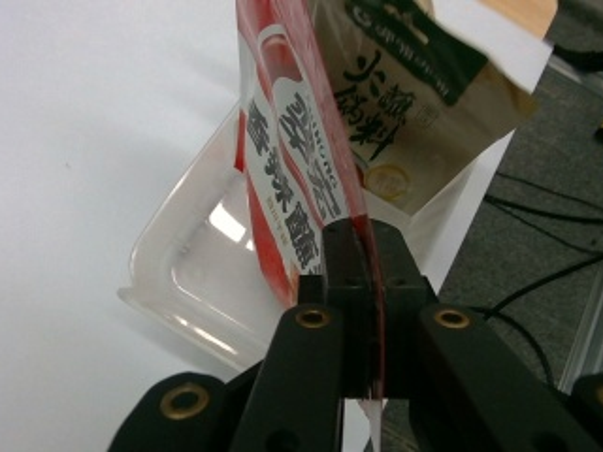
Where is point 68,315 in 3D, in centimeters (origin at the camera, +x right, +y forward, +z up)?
(-15.0, 27.1, -5.8)

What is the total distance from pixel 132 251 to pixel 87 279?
3.3 centimetres

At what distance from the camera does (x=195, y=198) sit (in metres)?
0.30

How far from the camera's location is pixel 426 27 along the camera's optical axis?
0.17 metres

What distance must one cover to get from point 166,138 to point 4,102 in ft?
0.38

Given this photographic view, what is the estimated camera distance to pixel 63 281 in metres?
0.28

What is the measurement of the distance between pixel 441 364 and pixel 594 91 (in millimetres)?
1422

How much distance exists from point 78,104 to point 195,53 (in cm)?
9.6

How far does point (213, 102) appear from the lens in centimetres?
32.0

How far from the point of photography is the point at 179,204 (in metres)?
0.30

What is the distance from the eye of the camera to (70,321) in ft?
0.89

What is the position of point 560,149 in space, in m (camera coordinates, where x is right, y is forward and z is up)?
(0.711, 1.082, 0.209)

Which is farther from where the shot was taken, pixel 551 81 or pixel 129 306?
pixel 551 81

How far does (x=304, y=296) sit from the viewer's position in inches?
3.55

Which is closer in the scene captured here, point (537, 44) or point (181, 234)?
point (181, 234)

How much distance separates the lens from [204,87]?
0.32 m

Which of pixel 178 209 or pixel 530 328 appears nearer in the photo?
pixel 178 209

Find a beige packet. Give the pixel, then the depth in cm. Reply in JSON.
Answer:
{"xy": [413, 102], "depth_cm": 21.6}
